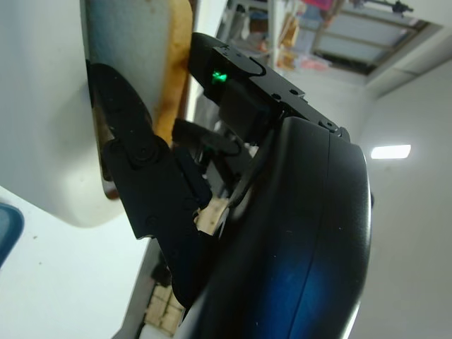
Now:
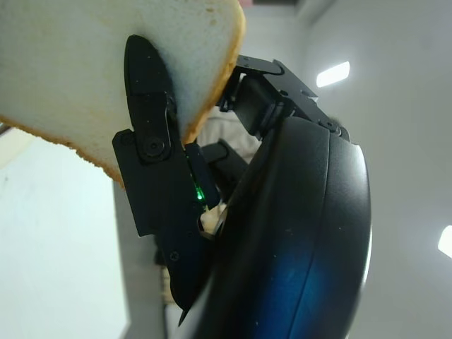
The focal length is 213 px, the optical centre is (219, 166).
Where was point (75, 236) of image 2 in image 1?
[123, 234]
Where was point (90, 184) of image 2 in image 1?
hidden
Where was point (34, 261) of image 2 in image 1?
[91, 246]
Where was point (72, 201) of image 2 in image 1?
hidden
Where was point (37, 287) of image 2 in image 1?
[82, 269]
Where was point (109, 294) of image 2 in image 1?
[123, 296]
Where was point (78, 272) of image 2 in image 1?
[112, 266]
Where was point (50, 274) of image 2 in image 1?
[95, 260]
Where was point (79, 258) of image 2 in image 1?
[118, 254]
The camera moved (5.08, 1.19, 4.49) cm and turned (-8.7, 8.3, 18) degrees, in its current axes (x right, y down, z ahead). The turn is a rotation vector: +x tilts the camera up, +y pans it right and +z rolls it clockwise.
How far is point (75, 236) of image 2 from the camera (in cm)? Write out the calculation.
Same point in image 1: (123, 234)
Lens distortion: small
Without the rotation = (123, 234) rotated by (8.7, -8.3, -18) degrees = (111, 235)
Disparity in x = 111 - 75 = 36 px
Pixels from centre = 111 - 219 = -108 px
Depth = (focal length * move right - pixels from centre * move ahead) / disparity = (213 * 5.08 - (-108) * 4.49) / 36 = (1082.04 - (-484.92)) / 36 = 1566.96 / 36 = 43.5 cm
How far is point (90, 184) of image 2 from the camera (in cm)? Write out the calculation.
Same point in image 1: hidden, so can't triangulate
Depth by eye ~ 46.9 cm
